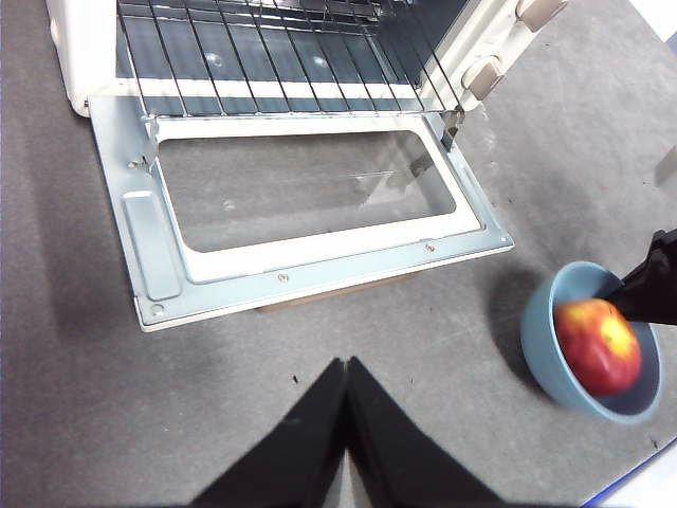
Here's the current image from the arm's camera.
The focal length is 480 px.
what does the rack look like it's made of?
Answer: It looks like thin metal wire.
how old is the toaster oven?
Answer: Can't tell its age from a photo.
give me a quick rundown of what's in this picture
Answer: A small white toaster oven sits with its glass door open on a grey surface, next to a blue bowl holding a red and yellow fruit, with black gripper parts at the edges.
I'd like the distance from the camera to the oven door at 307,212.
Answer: 39.6 centimetres
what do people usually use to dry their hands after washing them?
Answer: A towel
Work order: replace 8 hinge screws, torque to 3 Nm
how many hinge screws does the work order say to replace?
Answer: 8 hinge screws
